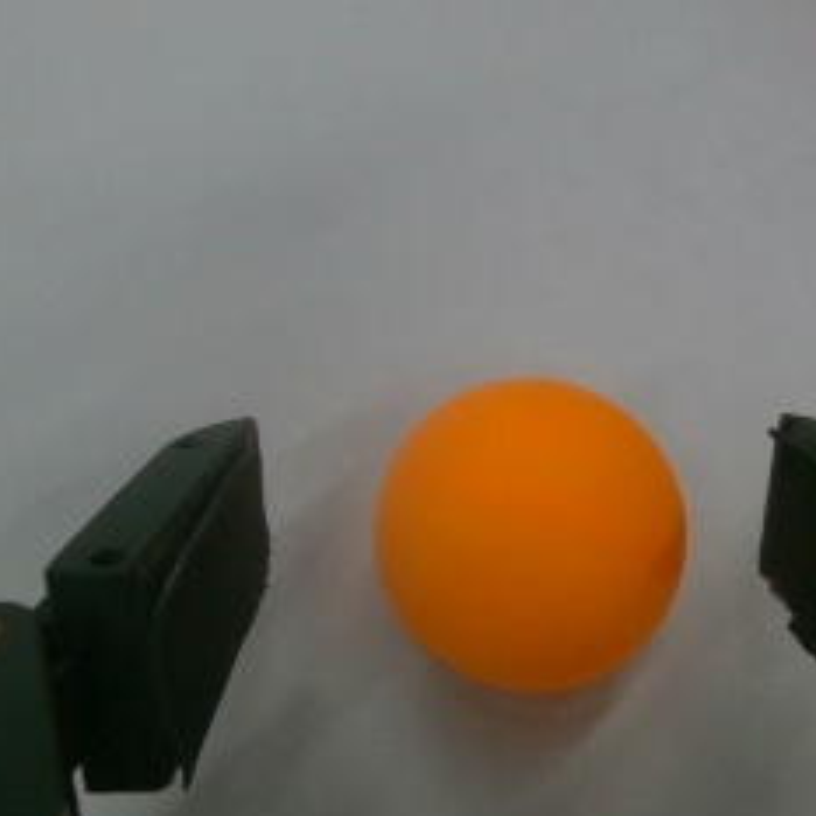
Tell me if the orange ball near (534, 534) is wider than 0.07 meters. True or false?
false

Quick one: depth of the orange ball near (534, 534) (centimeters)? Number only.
8.5

